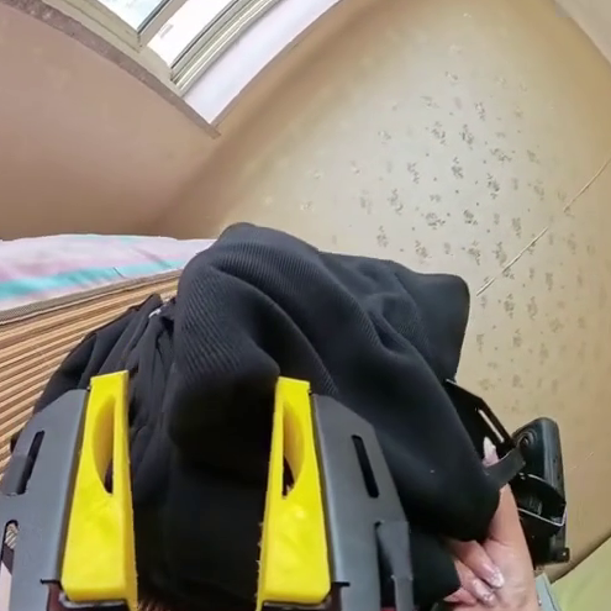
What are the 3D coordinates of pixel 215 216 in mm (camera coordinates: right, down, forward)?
(-597, -634, 2369)

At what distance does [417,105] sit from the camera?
83.00 inches

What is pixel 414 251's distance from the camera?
2.254 m

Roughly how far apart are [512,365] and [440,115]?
5.459ft

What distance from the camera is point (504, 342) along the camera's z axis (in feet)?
7.336

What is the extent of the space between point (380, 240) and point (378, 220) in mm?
125

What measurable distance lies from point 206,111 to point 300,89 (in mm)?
659

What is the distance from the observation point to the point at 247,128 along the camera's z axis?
2.255m

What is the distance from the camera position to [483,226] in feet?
7.103

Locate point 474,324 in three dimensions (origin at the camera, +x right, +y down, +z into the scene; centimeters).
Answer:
(113.2, 7.6, 225.2)

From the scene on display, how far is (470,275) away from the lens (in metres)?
2.217

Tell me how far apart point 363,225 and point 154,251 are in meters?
1.737

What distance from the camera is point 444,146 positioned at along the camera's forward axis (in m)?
2.127

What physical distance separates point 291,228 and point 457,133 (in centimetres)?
127.3

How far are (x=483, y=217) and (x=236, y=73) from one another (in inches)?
67.45

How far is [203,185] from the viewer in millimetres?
2343

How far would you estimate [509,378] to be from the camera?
2258 millimetres

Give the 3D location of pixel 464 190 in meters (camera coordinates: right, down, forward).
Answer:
(1.036, -0.750, 2.150)
